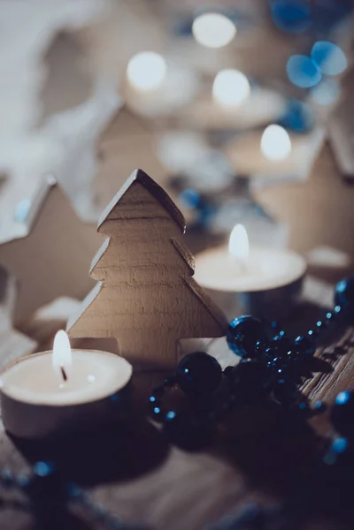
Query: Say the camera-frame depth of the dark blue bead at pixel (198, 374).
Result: ~33.8 cm
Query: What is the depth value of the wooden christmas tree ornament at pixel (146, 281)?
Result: ~35.2 cm
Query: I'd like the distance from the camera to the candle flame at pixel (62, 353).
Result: ~33.6 cm
